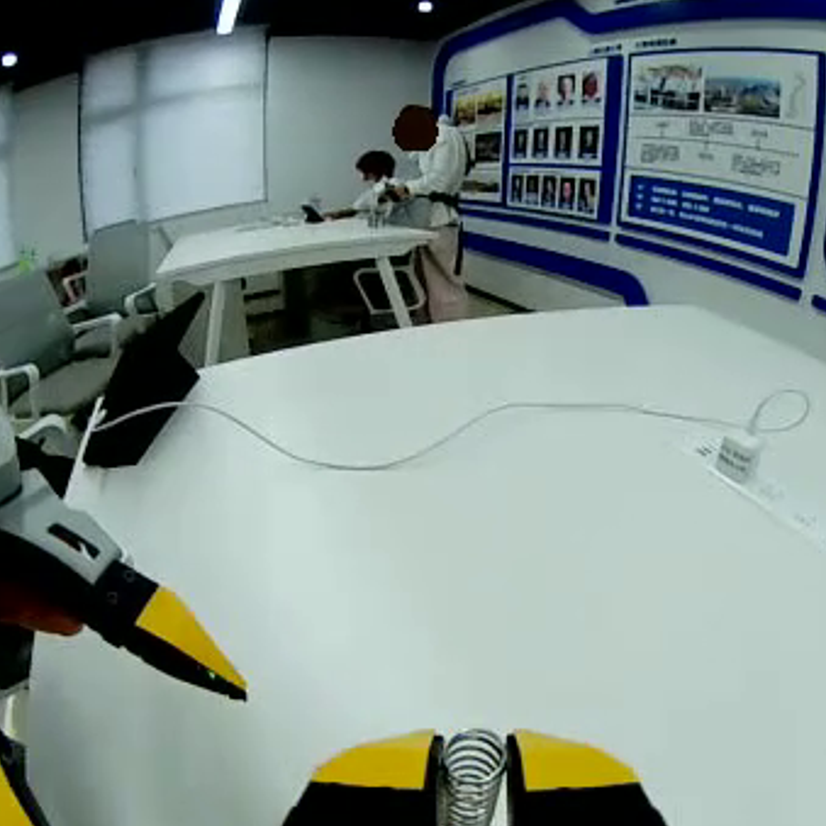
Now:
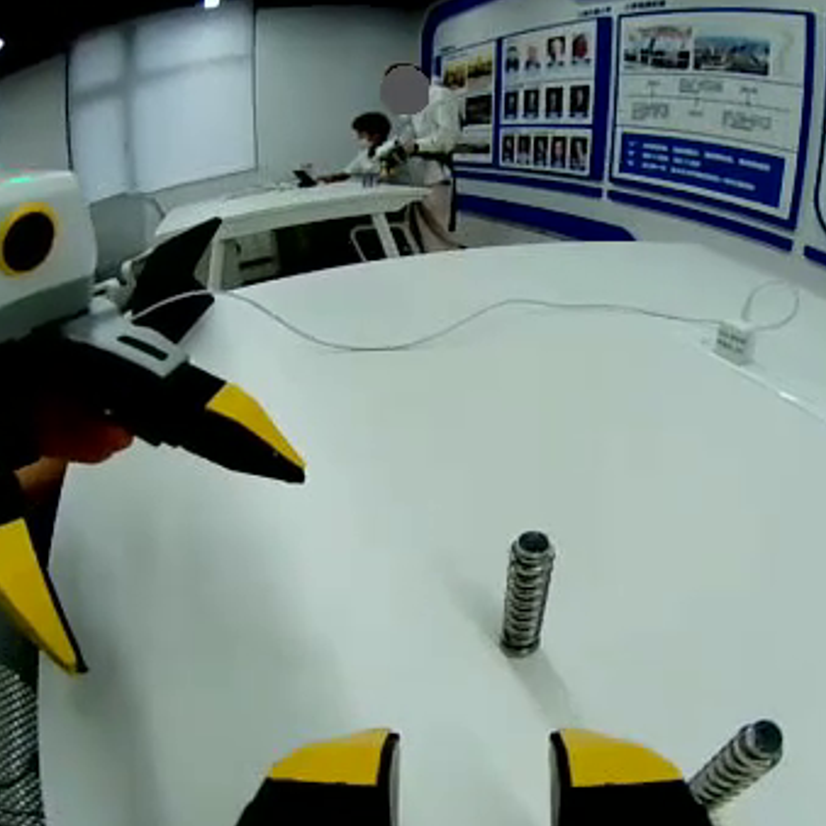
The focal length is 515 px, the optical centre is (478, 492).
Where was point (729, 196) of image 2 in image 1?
[738, 243]
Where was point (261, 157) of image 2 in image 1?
[270, 188]
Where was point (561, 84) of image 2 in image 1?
[571, 123]
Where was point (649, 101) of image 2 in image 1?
[658, 143]
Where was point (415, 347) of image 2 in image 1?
[400, 466]
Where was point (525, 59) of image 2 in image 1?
[535, 97]
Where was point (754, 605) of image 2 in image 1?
[719, 807]
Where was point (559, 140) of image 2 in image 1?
[567, 181]
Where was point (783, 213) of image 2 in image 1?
[792, 261]
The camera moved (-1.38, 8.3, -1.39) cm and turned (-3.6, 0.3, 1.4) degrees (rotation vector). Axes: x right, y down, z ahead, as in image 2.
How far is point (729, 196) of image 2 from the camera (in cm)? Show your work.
Match in image 1: (738, 243)
Lens distortion: too large to triangulate
Depth by eye: about 191.9 cm
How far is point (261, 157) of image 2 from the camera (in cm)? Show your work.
Match in image 1: (270, 188)
Lens distortion: too large to triangulate
Depth by eye: about 332.2 cm
